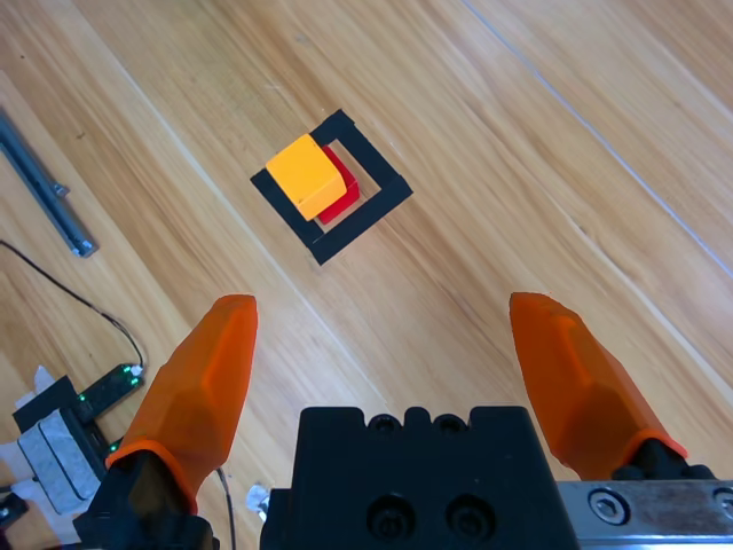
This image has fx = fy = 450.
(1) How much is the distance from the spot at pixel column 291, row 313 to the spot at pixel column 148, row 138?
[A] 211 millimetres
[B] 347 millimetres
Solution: A
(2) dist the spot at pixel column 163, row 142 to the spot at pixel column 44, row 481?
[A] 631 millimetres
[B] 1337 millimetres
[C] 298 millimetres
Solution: C
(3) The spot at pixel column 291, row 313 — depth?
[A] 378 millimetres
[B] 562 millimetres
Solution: A
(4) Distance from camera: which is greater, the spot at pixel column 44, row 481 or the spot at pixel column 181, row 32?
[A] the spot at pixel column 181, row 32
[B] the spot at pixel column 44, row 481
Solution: A
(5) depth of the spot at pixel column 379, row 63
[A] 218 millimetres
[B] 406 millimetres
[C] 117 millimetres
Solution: B
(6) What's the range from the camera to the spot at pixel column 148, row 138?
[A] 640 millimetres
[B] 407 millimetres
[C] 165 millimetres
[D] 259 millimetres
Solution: B
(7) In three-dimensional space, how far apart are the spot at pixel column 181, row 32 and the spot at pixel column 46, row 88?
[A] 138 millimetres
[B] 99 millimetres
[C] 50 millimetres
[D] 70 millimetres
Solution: A
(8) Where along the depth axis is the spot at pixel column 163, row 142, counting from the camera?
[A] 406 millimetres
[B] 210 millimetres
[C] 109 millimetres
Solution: A
